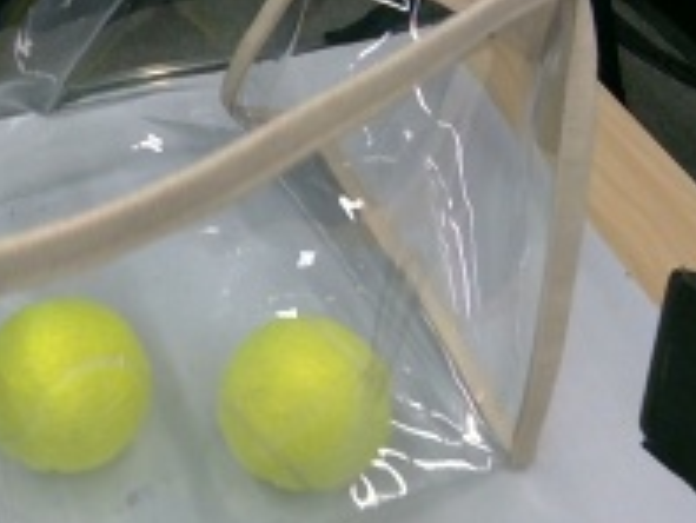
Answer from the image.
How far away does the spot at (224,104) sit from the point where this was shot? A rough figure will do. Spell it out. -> thirty-nine centimetres
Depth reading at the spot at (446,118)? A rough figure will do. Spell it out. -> forty-five centimetres
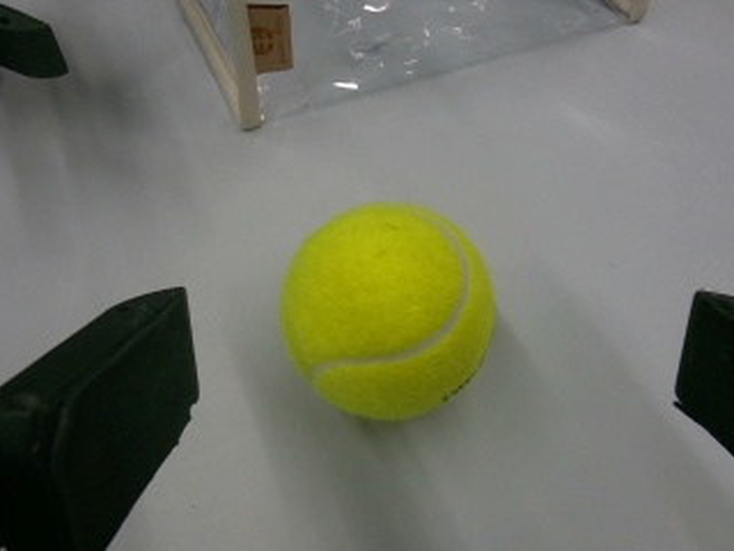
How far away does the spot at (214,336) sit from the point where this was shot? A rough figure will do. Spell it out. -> nineteen centimetres
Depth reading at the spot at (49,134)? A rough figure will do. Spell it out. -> twenty-five centimetres
